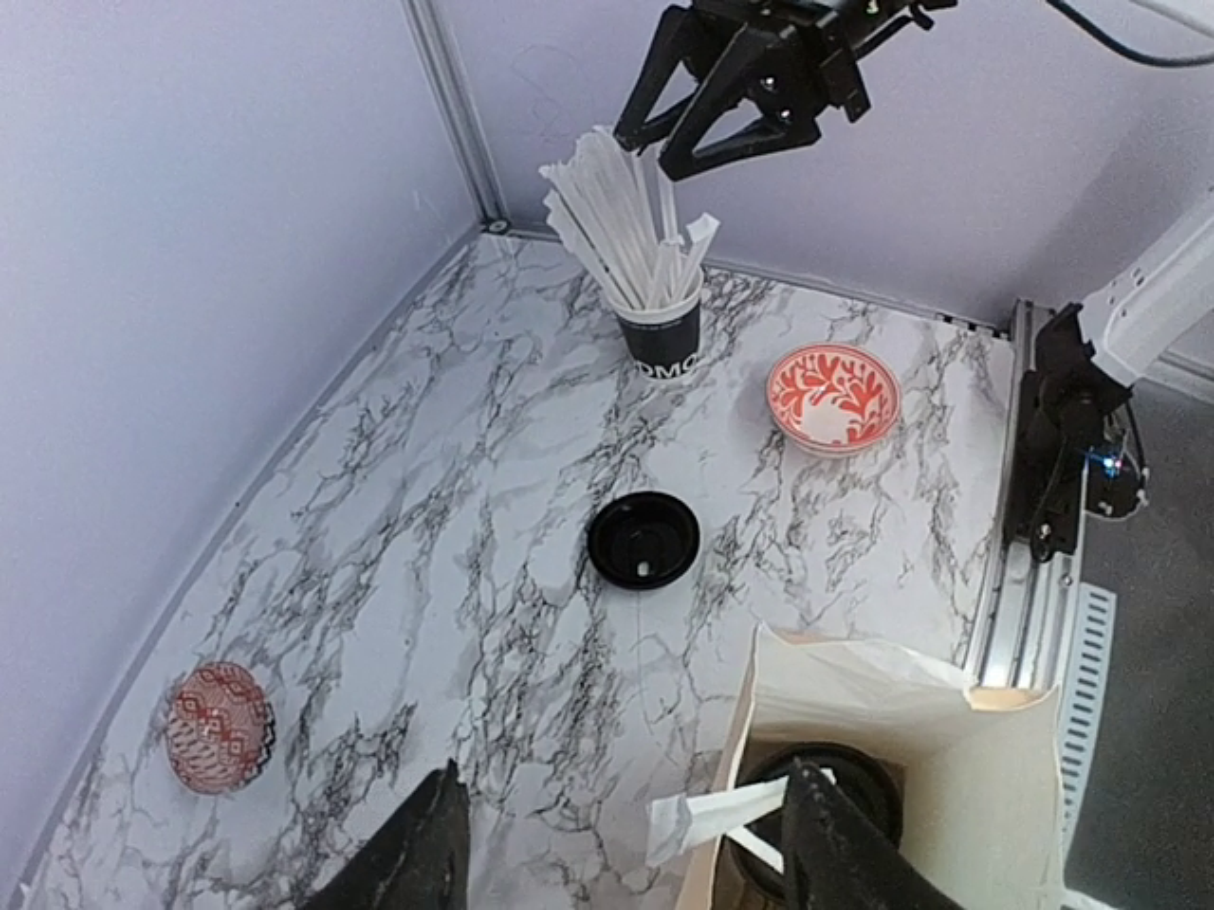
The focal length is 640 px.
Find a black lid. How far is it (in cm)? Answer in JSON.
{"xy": [642, 541], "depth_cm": 52.0}
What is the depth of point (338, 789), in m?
0.443
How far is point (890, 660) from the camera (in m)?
0.191
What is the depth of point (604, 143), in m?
0.481
